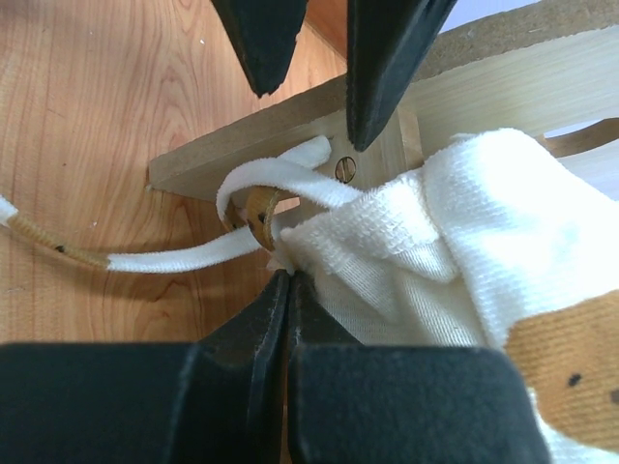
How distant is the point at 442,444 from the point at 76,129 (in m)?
0.174

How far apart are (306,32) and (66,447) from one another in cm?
40.2

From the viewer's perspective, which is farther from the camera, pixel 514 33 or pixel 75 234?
pixel 75 234

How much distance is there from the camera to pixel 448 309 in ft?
0.283

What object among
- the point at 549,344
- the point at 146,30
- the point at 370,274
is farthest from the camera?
the point at 146,30

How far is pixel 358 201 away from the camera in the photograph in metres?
0.091

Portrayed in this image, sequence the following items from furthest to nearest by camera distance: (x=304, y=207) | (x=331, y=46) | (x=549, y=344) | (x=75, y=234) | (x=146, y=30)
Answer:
(x=331, y=46), (x=146, y=30), (x=75, y=234), (x=304, y=207), (x=549, y=344)

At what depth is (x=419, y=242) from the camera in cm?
8.9

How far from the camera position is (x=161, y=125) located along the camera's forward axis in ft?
0.631

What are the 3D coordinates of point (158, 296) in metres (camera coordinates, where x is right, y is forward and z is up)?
(-0.068, 0.171, -0.031)

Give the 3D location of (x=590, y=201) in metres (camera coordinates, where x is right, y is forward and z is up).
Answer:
(0.063, 0.083, 0.006)

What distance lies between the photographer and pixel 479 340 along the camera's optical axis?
0.081 m

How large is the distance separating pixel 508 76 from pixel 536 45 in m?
0.013

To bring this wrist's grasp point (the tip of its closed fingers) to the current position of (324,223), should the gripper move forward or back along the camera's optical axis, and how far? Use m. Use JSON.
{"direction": "back", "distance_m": 0.048}

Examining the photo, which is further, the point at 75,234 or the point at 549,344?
the point at 75,234

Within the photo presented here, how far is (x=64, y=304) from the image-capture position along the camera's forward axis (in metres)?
0.137

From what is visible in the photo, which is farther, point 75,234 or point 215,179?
point 215,179

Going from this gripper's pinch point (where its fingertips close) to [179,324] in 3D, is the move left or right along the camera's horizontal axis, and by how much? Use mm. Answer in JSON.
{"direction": "left", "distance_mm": 54}

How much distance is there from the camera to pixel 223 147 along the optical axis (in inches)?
5.92

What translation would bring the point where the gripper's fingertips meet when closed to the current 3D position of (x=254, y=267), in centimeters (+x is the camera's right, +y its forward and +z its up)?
(-2.6, 8.5, -0.4)

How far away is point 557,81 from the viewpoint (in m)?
0.118

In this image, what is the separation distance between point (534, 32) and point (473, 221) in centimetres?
5.8

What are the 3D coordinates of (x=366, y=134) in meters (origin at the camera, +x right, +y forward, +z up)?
(0.016, 0.103, 0.026)

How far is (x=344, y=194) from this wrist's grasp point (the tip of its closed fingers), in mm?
54

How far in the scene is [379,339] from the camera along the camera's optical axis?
106 millimetres

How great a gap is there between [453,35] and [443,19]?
0.013 metres
